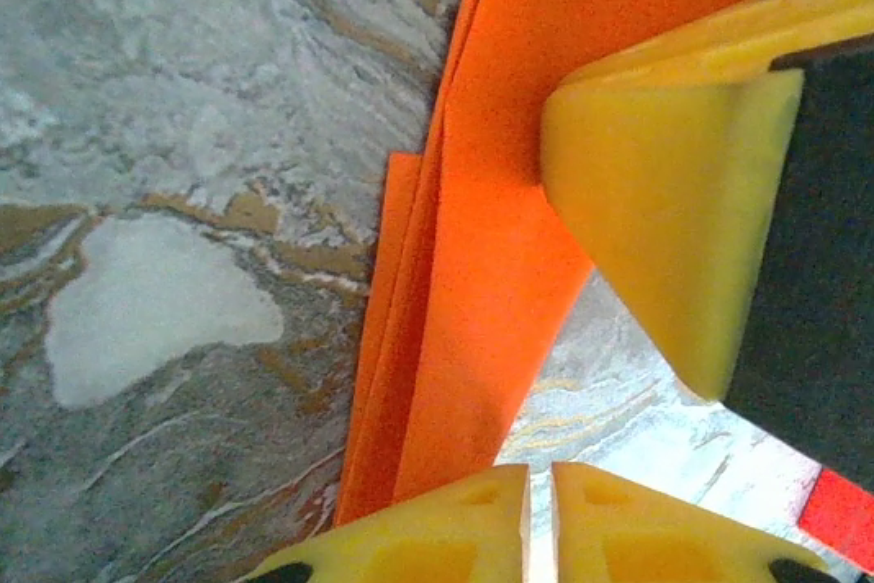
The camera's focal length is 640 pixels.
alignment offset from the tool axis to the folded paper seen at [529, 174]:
0 centimeters left / 4 centimeters up
